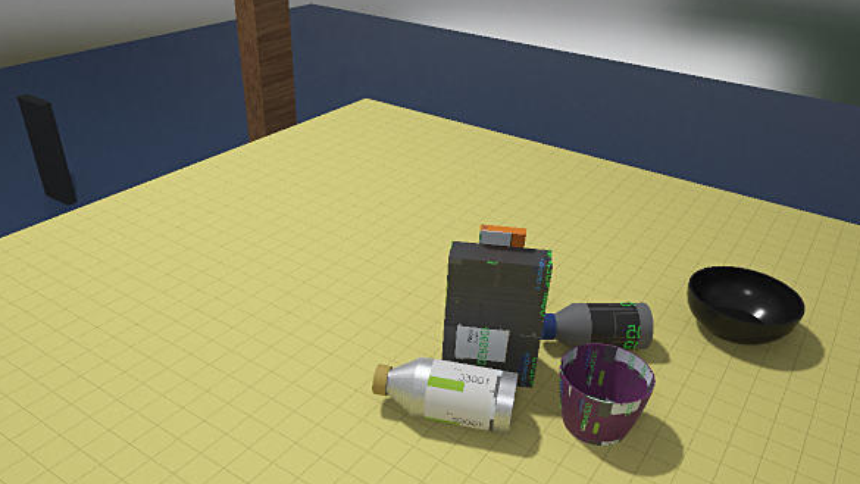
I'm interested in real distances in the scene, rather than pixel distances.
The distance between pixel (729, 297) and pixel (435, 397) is 441 millimeters.
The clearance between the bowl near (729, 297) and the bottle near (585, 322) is 63 millimeters.
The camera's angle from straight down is 61 deg.
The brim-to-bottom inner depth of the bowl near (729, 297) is 44 millimeters.
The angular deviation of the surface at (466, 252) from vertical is 88 deg.
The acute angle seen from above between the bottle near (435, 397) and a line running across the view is 13 deg.
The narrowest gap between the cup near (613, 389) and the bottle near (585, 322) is 60 millimeters.
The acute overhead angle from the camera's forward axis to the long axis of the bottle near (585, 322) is 84 deg.
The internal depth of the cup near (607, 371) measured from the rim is 61 millimeters.
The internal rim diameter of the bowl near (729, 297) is 121 millimeters.
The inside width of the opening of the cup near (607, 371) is 86 millimeters.
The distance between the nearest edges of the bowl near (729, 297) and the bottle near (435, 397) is 256 millimeters.
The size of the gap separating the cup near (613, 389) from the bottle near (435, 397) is 39 millimeters.
